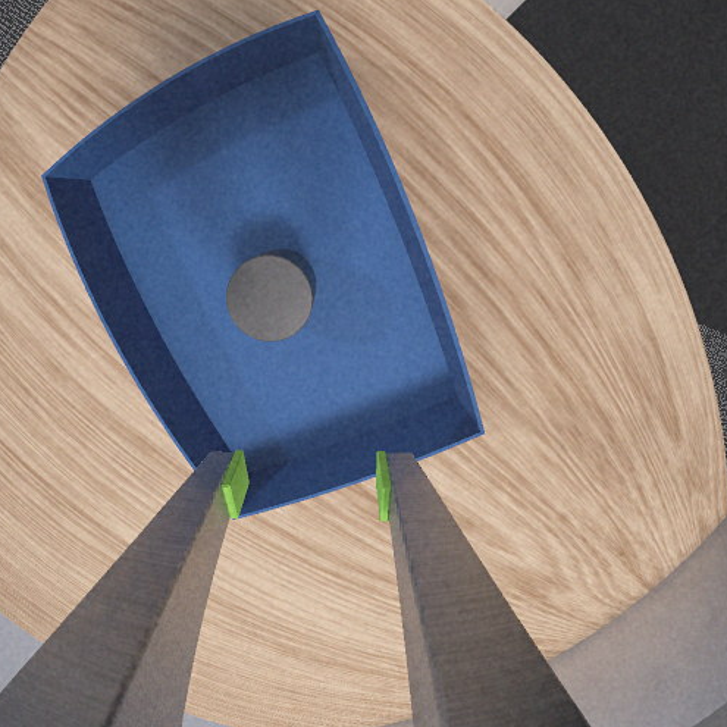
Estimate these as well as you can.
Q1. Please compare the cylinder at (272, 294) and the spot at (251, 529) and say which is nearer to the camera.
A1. cylinder at (272, 294)

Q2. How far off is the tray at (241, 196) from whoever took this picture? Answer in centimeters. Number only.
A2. 15.7

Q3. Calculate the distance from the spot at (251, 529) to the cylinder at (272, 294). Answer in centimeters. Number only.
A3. 18.4

